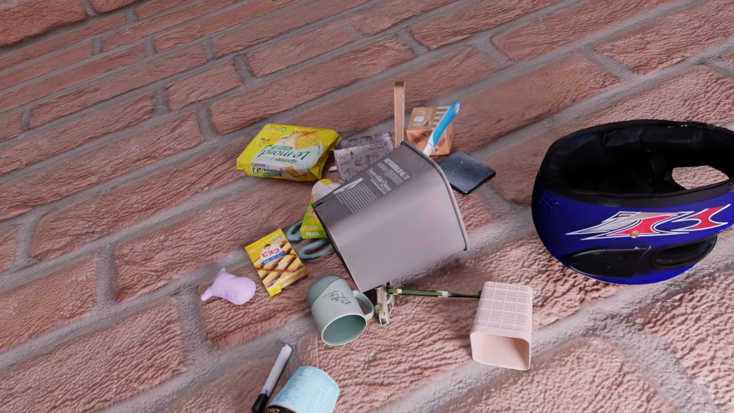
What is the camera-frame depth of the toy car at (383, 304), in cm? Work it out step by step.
Edge pixels: (387, 282), (384, 325)
Real size across the view: about 7.8 cm
Size in the image = sqrt((387 - 384)^2 + (325 - 282)^2) = 43 px
Focal length: about 530 px
Distance from the camera = focal length * real size / size in the image = 530 * 7.8 / 43 = 96.1 cm
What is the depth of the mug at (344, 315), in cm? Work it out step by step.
Edge pixels: (337, 276), (337, 346)
Real size across the view: about 12.7 cm
Size in the image = 346 - 276 = 70 px
Distance from the camera = focal length * real size / size in the image = 530 * 12.7 / 70 = 96.2 cm
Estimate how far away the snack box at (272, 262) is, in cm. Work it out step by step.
Edge pixels: (263, 237), (289, 285)
Real size across the view: about 11.4 cm
Size in the image = sqrt((289 - 263)^2 + (285 - 237)^2) = 55 px
Distance from the camera = focal length * real size / size in the image = 530 * 11.4 / 55 = 109.9 cm
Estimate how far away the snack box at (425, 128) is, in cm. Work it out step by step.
Edge pixels: (432, 106), (432, 155)
Real size across the view: about 11.6 cm
Size in the image = 155 - 106 = 49 px
Distance from the camera = focal length * real size / size in the image = 530 * 11.6 / 49 = 125.5 cm
